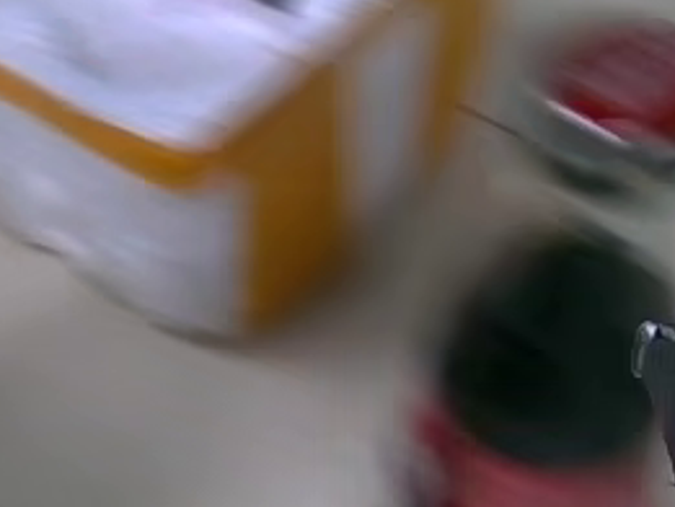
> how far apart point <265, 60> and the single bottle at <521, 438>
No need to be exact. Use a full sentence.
Point <265, 60> and the single bottle at <521, 438> sit about 12 cm from each other.
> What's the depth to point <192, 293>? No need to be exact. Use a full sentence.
In this image, the depth of point <192, 293> is roughly 29 cm.
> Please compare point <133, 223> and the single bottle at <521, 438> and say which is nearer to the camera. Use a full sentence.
Weighing point <133, 223> against the single bottle at <521, 438> for camera distance, the nearer is the single bottle at <521, 438>.
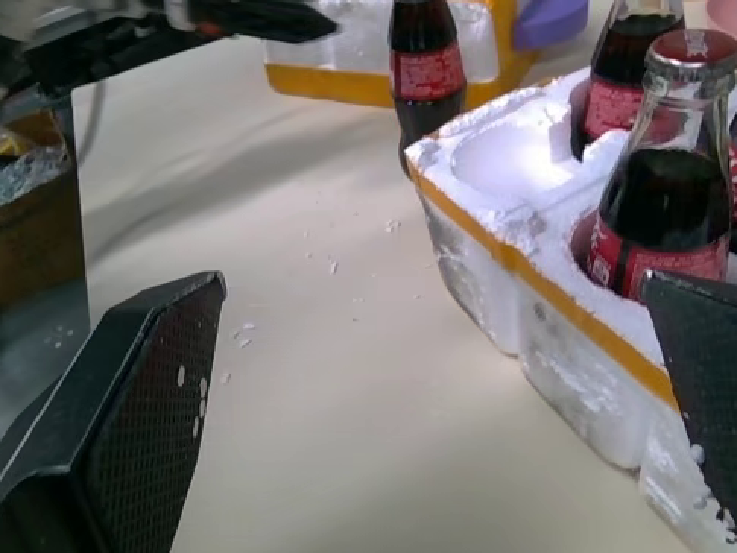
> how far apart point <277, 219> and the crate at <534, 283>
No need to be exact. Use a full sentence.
Point <277, 219> and the crate at <534, 283> sit about 26 cm from each other.
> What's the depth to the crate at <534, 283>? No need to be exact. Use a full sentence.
In this image, the depth of the crate at <534, 283> is roughly 25 cm.
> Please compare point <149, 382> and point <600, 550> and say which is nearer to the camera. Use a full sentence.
Weighing point <149, 382> against point <600, 550> for camera distance, the nearer is point <149, 382>.
